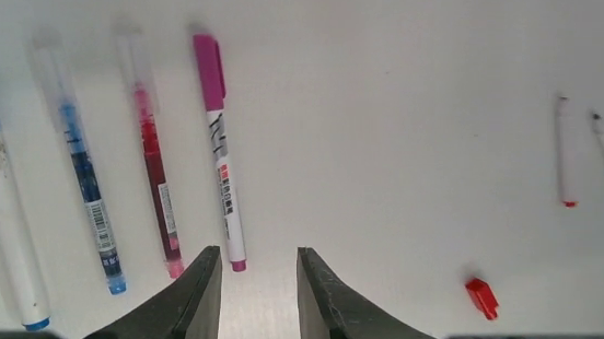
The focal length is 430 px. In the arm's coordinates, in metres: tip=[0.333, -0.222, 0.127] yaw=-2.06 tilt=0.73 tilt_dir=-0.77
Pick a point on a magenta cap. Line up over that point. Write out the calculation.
Magenta cap: pixel (207, 47)
Spot straight below the gripper: (212, 200)
Gap right in the image ≈ -0.002 m
Gap up in the image ≈ 0.089 m
Image right, in the arm's axes = (cos(yaw), sin(yaw)) = (cos(-2.06), sin(-2.06)) = (-0.470, -0.883)
Image up, in the arm's axes = (-sin(yaw), cos(yaw)) = (0.883, -0.470)
Move = gap right * image right + gap up * image up = -0.002 * (-0.470, -0.883) + 0.089 * (0.883, -0.470) = (0.080, -0.040) m
Goal = tip + move = (0.333, -0.222) + (0.080, -0.040) = (0.413, -0.262) m
Distance to move = sqrt(0.080^2 + (-0.040)^2) = 0.089 m
Lined up to begin with (within 0.02 m)? 0.089 >= 0.02, so no
